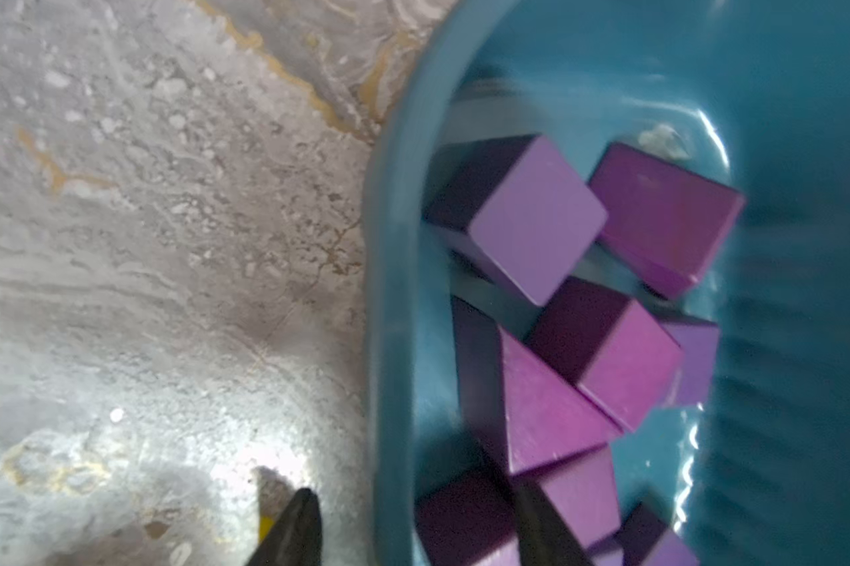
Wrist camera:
- Identify the one nearer the gripper fingertips: the purple oblong brick @ <596, 336> or the teal storage bin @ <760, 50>.
a) the purple oblong brick
b) the teal storage bin
- a)
- The small purple brick @ <516, 212>: left or right of the hand?
a) left
b) right
- b)
- After a 0.6 inches push forward along its pointing axis, is the end effector still shy of the small purple brick @ <516, 212>?
a) No
b) Yes
- b)
